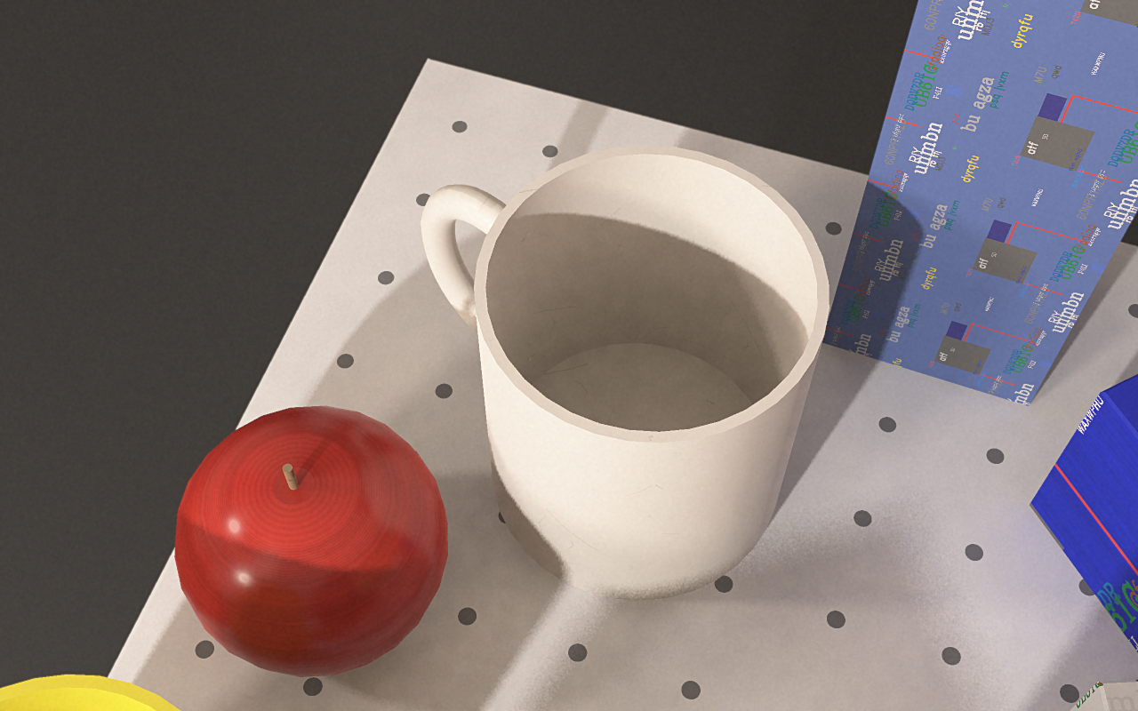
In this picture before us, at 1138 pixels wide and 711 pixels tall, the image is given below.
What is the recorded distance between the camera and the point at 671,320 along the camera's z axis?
468 millimetres

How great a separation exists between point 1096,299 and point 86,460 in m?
0.858

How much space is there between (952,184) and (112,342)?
0.932 m

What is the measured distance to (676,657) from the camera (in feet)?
1.420

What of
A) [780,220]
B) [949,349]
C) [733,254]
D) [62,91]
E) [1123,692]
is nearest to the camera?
[1123,692]

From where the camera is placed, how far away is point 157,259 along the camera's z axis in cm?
124.4

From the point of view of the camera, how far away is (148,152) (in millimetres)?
1302

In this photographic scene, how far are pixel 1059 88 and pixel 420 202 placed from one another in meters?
0.232

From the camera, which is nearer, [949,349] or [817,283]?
[817,283]

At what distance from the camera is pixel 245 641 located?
1.275 ft

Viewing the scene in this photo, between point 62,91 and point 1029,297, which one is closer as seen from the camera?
point 1029,297

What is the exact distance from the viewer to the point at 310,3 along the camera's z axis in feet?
4.567

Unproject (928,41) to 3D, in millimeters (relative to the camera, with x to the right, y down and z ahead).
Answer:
(88, -76, 361)

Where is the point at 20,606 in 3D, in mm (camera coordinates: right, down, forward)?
(-402, 184, 1087)

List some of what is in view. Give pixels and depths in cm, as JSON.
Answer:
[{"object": "mug", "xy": [641, 344], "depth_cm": 48.2}]

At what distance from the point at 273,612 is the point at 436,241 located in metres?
0.120

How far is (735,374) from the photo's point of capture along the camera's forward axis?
471mm

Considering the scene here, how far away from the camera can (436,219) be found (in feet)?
1.388
